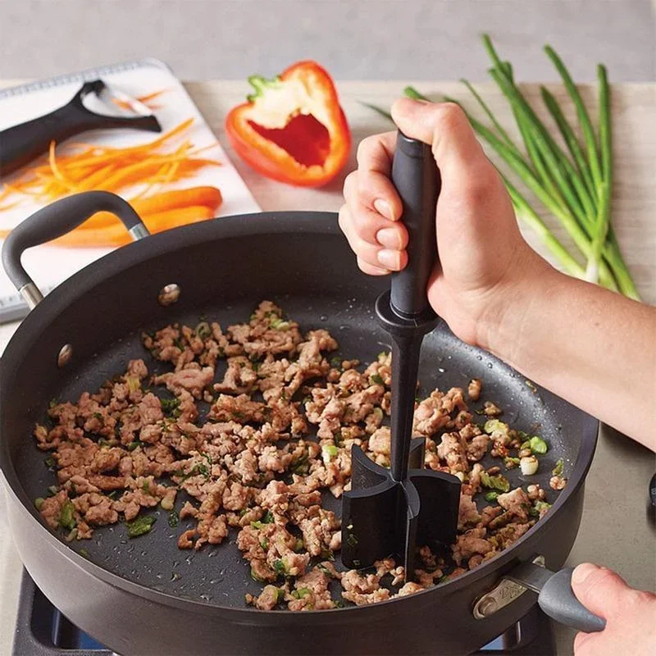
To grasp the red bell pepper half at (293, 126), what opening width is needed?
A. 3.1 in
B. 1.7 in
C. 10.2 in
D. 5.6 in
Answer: A.
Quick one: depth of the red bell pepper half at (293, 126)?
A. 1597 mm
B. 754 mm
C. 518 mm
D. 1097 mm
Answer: D.
